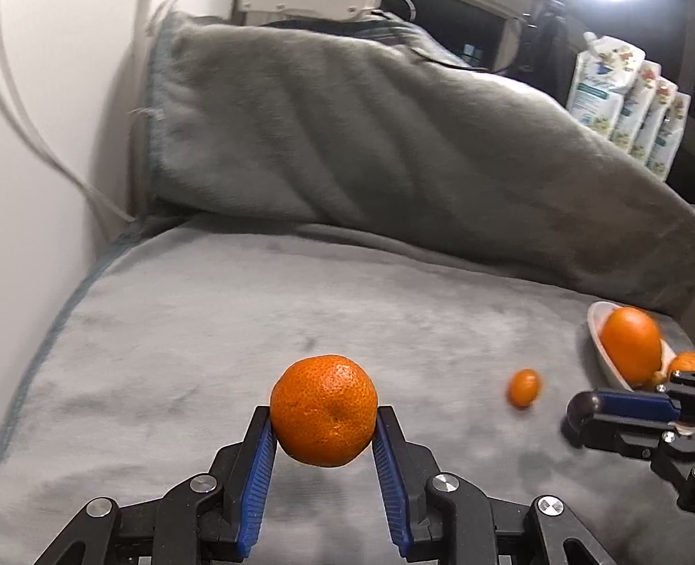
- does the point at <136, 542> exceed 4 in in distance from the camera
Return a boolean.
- false
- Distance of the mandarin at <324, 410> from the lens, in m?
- 0.098 m
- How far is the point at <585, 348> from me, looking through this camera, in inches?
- 11.6 in
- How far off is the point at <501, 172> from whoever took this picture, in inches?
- 11.9 in
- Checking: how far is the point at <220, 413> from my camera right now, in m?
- 0.170 m
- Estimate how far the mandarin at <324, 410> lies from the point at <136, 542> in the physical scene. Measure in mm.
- 64 mm
